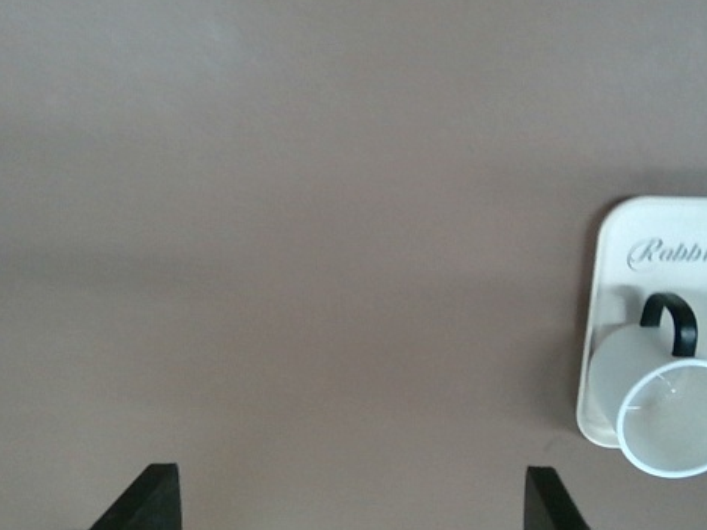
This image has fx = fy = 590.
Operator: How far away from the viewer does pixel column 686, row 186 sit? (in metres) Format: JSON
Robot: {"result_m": 0.442}
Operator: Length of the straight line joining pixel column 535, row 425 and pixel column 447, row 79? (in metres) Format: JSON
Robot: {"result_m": 0.303}
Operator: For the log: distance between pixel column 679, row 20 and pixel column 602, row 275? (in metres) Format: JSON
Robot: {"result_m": 0.196}
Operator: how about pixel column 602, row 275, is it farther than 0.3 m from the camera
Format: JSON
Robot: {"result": true}
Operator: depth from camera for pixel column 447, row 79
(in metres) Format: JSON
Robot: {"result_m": 0.433}
